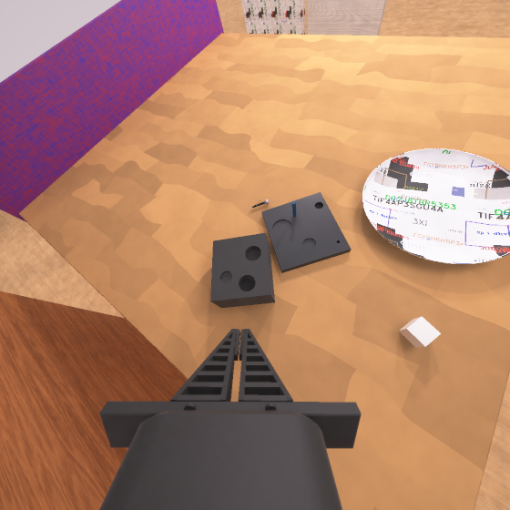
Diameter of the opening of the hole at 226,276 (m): 0.02 m
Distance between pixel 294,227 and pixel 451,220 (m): 0.23 m
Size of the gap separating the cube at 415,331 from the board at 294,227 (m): 0.12 m
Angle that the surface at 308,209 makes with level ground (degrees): 0°
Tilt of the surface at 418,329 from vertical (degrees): 90°
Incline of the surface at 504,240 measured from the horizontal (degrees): 25°
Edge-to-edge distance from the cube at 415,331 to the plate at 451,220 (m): 0.08 m
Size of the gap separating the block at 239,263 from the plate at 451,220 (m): 0.16 m
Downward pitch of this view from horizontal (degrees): 62°
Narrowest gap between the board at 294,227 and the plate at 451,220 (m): 0.04 m
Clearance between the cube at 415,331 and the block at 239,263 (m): 0.17 m
